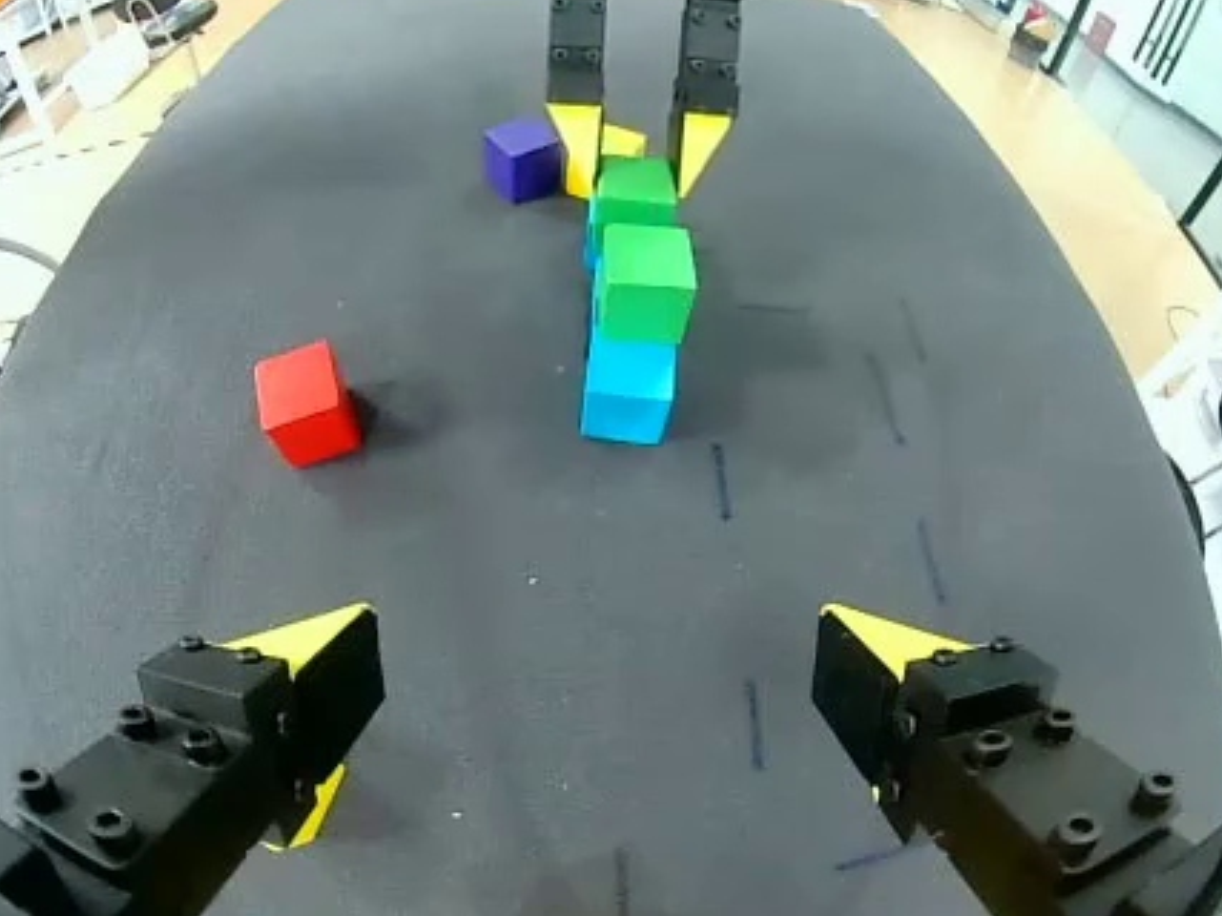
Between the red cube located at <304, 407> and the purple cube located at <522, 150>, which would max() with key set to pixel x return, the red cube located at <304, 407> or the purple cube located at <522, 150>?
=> the purple cube
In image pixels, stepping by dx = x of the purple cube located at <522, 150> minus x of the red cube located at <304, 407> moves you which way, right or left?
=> right
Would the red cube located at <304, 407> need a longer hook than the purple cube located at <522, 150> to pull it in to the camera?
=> no
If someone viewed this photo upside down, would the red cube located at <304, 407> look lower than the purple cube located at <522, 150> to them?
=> no
